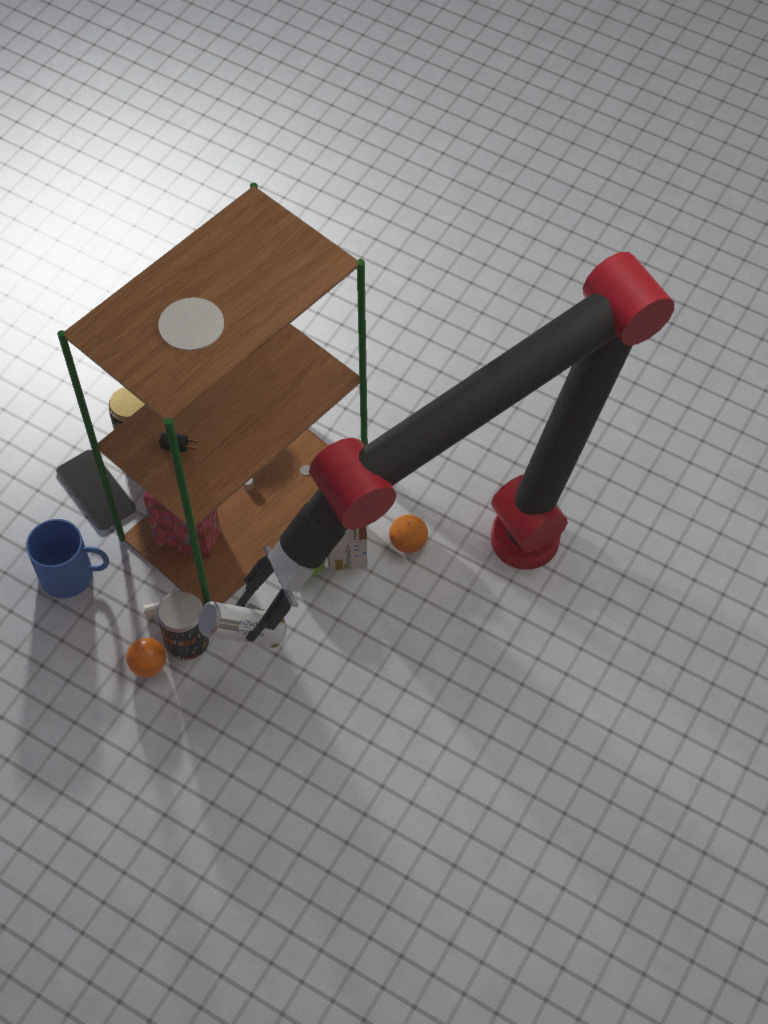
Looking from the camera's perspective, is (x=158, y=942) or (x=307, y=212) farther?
(x=307, y=212)

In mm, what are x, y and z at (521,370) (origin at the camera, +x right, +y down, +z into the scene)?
(192, -197, 2107)

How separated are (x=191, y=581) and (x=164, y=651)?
152 millimetres

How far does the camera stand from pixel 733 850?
231.2 cm

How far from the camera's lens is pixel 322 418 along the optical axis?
2725mm

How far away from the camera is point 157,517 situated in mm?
2491

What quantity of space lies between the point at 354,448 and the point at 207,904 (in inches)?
28.58

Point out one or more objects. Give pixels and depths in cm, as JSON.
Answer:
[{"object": "mug", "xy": [62, 558], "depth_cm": 257.1}, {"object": "coaster", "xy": [191, 324], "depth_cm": 210.9}]

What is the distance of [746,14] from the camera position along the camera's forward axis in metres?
3.27

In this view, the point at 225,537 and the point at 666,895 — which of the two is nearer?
the point at 666,895

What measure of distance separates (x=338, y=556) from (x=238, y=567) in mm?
176

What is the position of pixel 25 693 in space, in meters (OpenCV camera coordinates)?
(-0.581, 0.294, 2.447)

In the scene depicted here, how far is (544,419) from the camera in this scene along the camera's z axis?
8.938ft

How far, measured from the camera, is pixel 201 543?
2526 mm

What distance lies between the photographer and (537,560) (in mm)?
2538

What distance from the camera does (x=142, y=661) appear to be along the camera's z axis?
241.6 centimetres

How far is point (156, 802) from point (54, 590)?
1.343 feet

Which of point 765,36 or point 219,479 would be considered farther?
point 765,36
